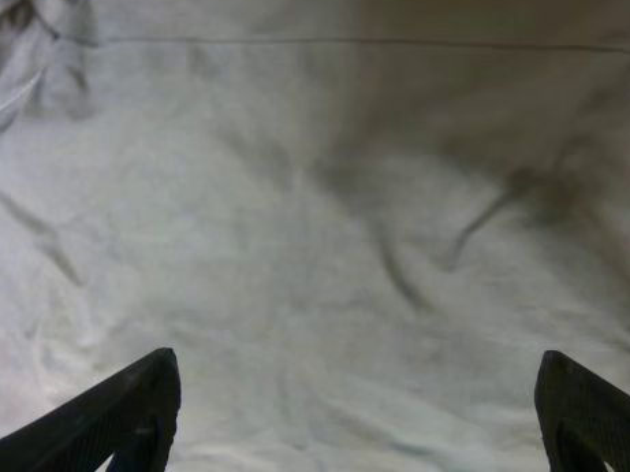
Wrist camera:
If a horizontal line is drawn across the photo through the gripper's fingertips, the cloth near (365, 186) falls above it.
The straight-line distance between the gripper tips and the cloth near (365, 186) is 8 cm.
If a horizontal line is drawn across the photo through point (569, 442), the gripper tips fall above it.
